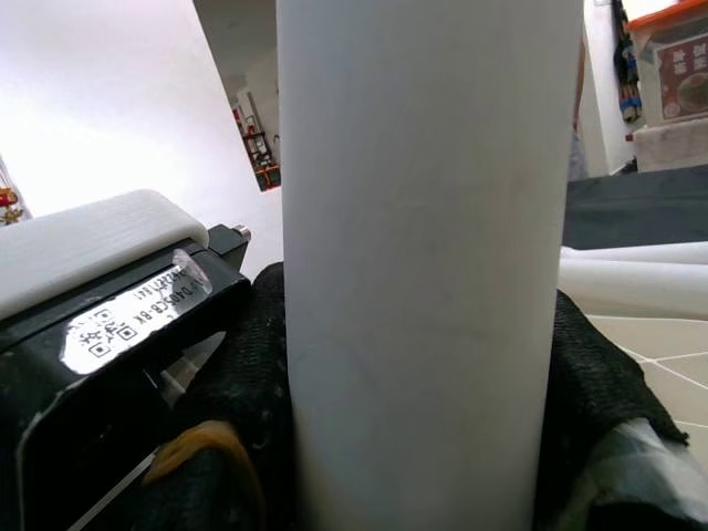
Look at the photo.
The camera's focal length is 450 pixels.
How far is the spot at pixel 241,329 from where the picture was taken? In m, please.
I'd estimate 0.064 m.

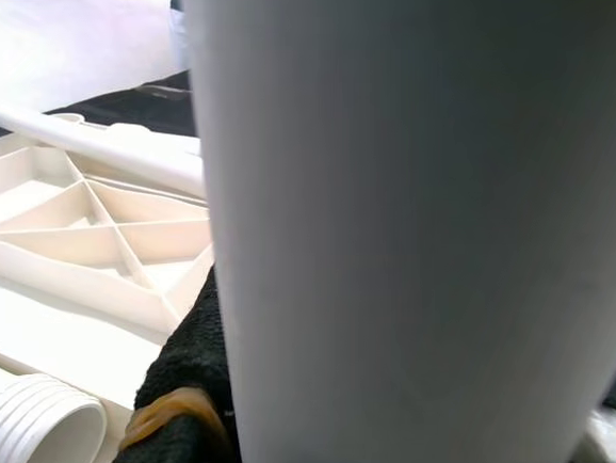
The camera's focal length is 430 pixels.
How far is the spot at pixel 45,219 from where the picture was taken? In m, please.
I'd estimate 0.356 m.

